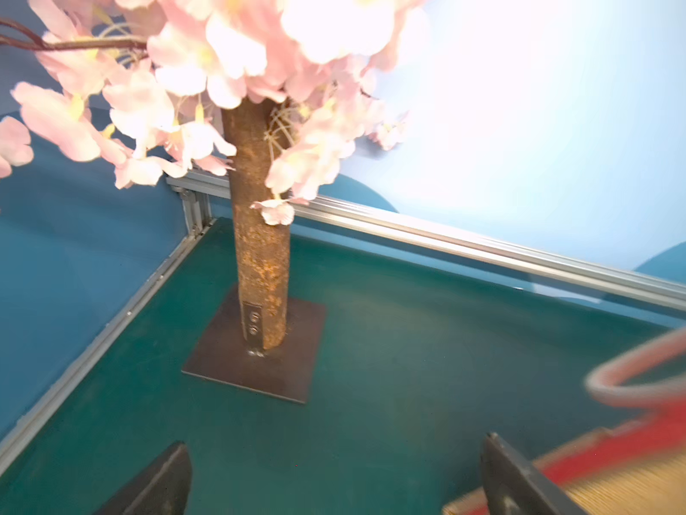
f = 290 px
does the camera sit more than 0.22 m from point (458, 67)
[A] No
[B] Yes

B

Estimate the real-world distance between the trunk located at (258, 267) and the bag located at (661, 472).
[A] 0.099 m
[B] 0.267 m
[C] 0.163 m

B

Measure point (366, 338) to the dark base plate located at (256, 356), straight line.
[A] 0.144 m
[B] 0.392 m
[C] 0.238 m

A

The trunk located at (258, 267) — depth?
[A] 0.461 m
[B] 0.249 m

B

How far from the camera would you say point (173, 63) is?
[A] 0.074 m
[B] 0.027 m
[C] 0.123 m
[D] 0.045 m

C

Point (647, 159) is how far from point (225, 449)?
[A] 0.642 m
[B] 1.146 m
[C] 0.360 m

A

